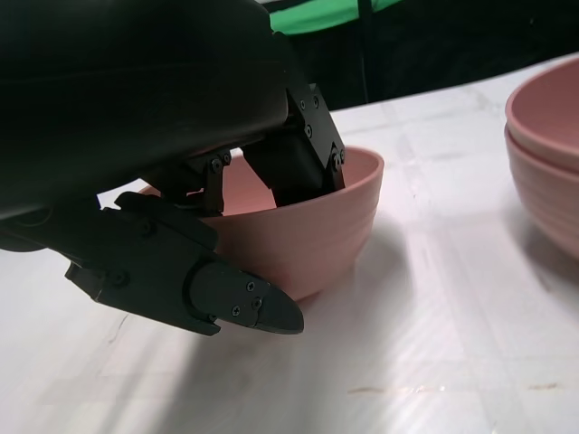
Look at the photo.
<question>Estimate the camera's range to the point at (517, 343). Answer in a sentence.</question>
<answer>I'd estimate 13.8 cm.</answer>
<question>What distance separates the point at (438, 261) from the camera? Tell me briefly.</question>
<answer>About 19.1 cm.</answer>
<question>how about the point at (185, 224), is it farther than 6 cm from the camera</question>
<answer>Yes.</answer>
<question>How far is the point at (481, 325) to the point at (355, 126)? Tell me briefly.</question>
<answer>Best guess: 30.1 cm.</answer>
